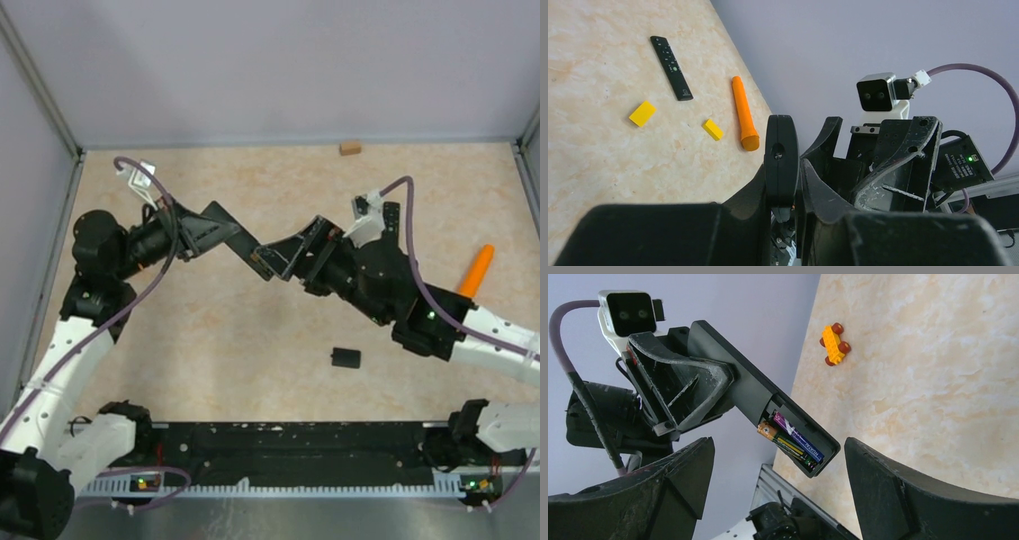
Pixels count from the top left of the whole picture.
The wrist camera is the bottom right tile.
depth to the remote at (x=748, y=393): 17.6 cm
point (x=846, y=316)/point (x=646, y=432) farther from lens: point (x=846, y=316)
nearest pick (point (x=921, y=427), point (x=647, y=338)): point (x=647, y=338)
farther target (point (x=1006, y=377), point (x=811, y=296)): point (x=811, y=296)
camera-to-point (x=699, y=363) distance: 18.3 cm
